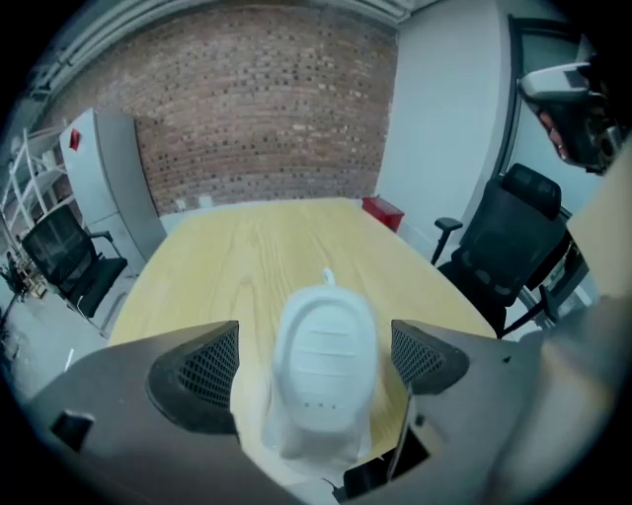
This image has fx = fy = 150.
I'd like to know which is nearer the camera: the surface at (433, 159) or the surface at (362, 227). Use a full sentence.
=> When the surface at (433, 159) and the surface at (362, 227) are compared by distance to the camera, the closer is the surface at (362, 227).
how far away is the surface at (414, 210) from the camera in this shot
Use a full sentence.
=> The z-distance from the camera to the surface at (414, 210) is 1.28 metres.
Range to the surface at (408, 184)? Use a full sentence.
=> In this image, the depth of the surface at (408, 184) is roughly 1.28 metres.
